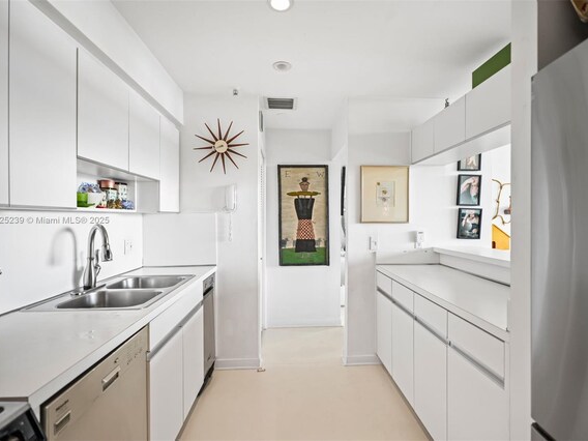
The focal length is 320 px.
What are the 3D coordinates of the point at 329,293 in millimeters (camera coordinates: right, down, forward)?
(462, 932, 4074)

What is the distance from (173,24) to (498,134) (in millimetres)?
2001

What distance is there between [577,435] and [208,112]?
3.05m

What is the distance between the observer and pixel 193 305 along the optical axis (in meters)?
2.25

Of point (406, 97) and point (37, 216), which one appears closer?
point (37, 216)

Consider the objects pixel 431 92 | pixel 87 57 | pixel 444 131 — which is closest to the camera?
pixel 87 57

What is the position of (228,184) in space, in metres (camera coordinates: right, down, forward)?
(-0.60, -0.33, 2.96)

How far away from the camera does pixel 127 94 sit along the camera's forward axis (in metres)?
1.95

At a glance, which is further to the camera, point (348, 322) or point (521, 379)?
point (348, 322)

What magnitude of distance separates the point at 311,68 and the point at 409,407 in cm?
260

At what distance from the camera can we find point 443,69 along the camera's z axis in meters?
2.40

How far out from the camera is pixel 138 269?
275 cm

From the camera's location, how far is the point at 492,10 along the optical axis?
1700mm

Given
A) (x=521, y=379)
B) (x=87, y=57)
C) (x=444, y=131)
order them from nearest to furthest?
(x=521, y=379) < (x=87, y=57) < (x=444, y=131)

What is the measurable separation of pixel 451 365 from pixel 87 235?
2220 mm

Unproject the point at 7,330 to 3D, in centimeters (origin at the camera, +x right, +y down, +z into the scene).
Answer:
(-107, 41, 125)

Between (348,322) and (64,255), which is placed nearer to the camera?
(64,255)

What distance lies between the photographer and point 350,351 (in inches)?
117

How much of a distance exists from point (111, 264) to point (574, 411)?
252 centimetres

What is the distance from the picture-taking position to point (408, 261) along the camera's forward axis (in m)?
2.96

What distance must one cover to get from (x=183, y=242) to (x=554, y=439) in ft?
8.87

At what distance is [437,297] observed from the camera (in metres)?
1.74

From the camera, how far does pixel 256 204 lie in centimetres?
299
